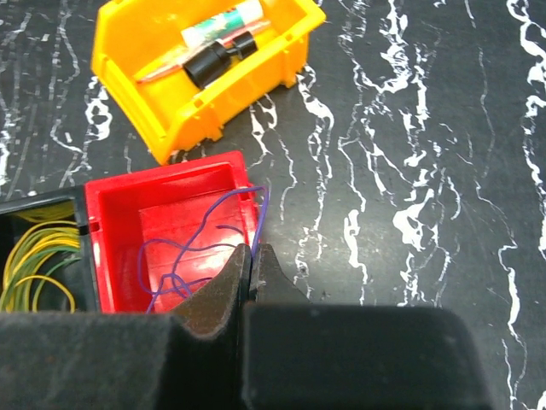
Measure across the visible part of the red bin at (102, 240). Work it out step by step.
Actual size ≈ 12.3 cm
Edge pixels: (93, 253), (259, 219)
Size in pixels = √((259 - 93)² + (253 - 219)²) = 169 px
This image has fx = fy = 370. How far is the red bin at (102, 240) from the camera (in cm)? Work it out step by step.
Depth = focal length × actual size / size in pixels = 370 × 12.3 / 169 = 26.9 cm
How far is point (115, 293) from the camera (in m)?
0.27
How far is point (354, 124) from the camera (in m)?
0.36
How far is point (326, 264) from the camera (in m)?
0.34
